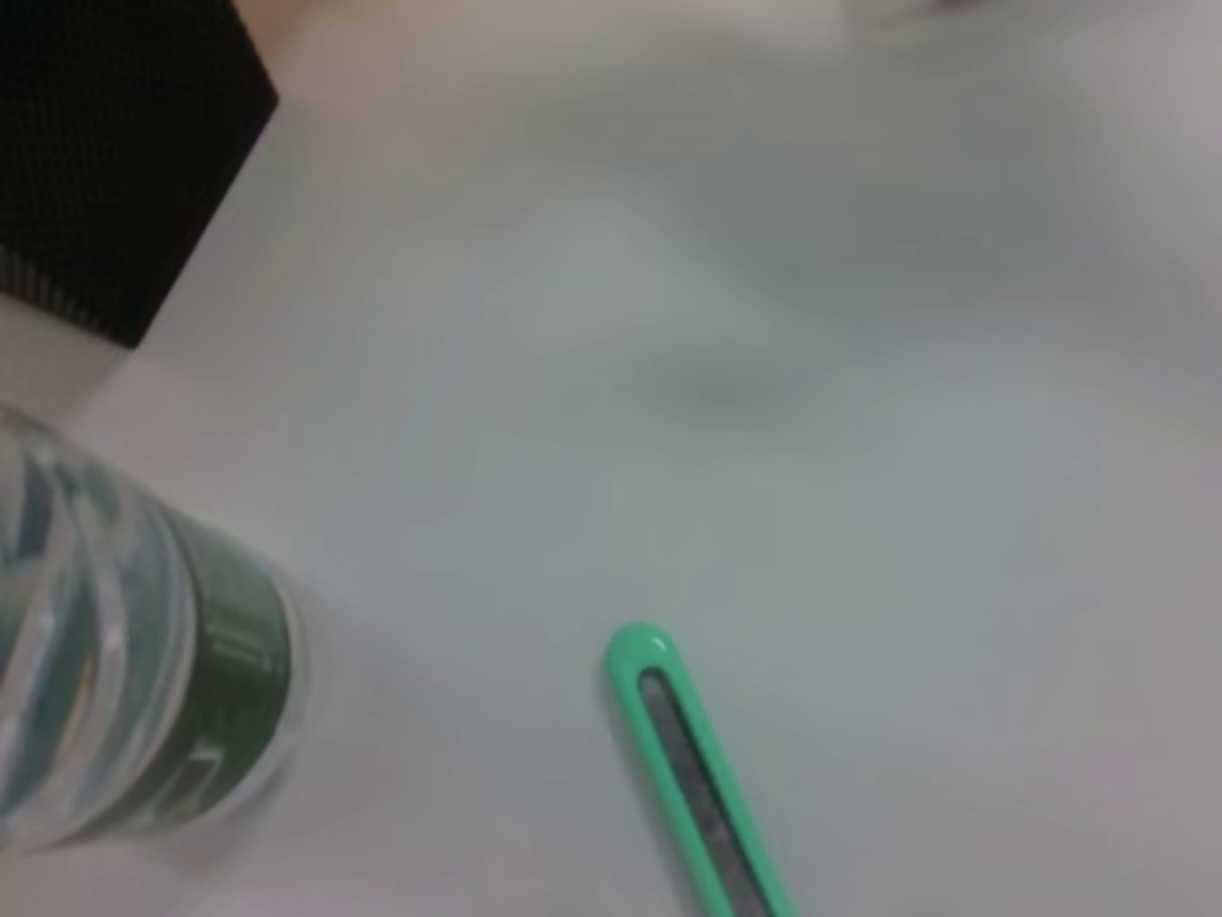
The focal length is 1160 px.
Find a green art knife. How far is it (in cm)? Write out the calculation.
Position in the image: (695, 784)
Edges: (656, 795), (727, 763)
Size in pixels = sqrt((727 - 656)**2 + (795 - 763)**2) = 78 px
True size ~ 1.6 cm
Depth = focal length * true size / size in pixels = 1160 * 1.6 / 78 = 23.8 cm
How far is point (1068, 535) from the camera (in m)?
0.253
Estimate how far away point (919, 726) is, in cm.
24.2
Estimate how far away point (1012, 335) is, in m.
0.264
